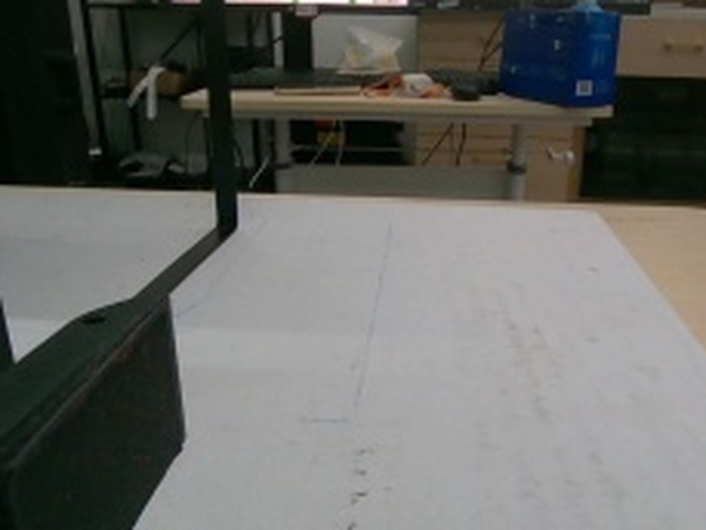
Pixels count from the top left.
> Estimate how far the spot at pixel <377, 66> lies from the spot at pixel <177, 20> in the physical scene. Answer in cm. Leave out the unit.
190.2
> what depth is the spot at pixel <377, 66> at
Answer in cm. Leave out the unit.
154.7
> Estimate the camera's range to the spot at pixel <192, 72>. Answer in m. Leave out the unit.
2.967
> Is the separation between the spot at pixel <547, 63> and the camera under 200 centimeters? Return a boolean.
true
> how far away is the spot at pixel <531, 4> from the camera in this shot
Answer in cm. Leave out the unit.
145.4
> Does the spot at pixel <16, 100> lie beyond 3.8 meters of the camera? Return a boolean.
false
